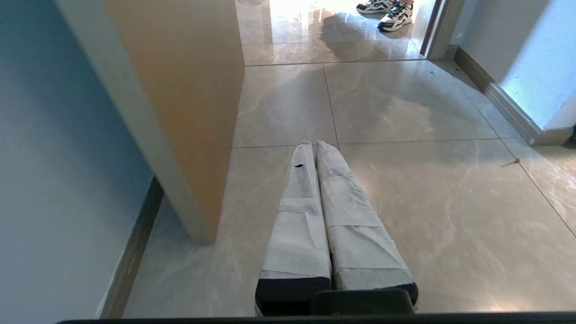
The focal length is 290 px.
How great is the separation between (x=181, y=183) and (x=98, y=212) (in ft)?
0.692

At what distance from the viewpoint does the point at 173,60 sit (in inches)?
22.18

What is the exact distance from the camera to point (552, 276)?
0.733m

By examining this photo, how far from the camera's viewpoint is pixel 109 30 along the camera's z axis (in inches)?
14.96

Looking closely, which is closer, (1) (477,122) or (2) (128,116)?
(2) (128,116)

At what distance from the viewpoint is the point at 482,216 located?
859 mm

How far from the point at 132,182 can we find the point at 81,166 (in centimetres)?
19.4

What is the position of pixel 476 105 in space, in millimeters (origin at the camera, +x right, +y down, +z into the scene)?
(789, -256, 1231)

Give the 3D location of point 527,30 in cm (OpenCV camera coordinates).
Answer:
(85.9, -49.0, 105.1)

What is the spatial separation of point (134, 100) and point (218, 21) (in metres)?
0.629

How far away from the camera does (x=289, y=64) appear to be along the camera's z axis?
1.516m

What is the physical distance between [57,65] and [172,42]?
0.713ft

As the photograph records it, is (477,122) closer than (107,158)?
No

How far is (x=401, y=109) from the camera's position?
1227mm

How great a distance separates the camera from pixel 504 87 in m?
1.170

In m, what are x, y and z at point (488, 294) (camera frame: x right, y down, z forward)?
(0.486, 0.311, 0.709)

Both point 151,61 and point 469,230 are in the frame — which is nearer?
point 151,61

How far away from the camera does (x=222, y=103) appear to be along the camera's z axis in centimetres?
96.5

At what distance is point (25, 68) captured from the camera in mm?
482

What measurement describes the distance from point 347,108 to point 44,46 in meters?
0.997

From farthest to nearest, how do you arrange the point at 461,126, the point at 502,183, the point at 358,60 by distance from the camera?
the point at 358,60
the point at 461,126
the point at 502,183

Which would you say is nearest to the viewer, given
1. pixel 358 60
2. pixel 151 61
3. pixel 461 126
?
pixel 151 61

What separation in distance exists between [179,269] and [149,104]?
48.4 cm
